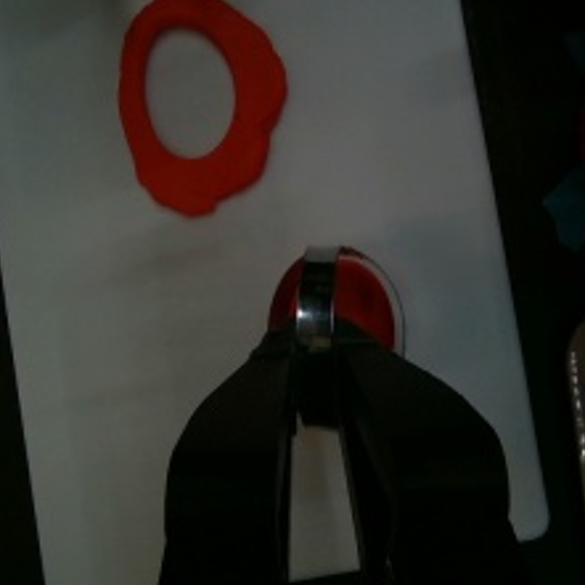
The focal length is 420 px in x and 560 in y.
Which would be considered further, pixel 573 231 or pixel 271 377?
pixel 573 231

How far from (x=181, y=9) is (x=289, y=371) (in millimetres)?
181

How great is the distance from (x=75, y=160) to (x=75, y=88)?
3.1cm

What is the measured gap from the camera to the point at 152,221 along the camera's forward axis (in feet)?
0.737

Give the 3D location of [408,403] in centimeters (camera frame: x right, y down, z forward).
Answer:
(2.4, 1.7, 8.5)

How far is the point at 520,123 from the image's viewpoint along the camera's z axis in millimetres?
196

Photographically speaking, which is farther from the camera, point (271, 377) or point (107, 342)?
point (107, 342)

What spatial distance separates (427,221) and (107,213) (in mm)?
171

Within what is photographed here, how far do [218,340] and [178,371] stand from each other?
0.026m

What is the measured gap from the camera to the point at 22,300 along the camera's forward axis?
0.237 meters

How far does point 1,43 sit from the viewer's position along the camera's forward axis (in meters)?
0.239

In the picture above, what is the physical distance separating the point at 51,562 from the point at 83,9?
0.238 m

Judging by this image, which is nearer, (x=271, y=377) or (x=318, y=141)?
(x=271, y=377)

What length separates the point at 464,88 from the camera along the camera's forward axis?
7.87 inches

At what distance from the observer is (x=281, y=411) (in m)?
0.086

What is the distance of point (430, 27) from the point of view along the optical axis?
0.202m

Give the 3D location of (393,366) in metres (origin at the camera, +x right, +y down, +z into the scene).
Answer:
(0.024, 0.013, 0.101)

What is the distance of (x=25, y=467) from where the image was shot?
0.788 feet

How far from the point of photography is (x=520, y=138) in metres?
0.196

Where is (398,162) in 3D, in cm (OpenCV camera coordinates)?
(5.2, -4.8, 20.5)
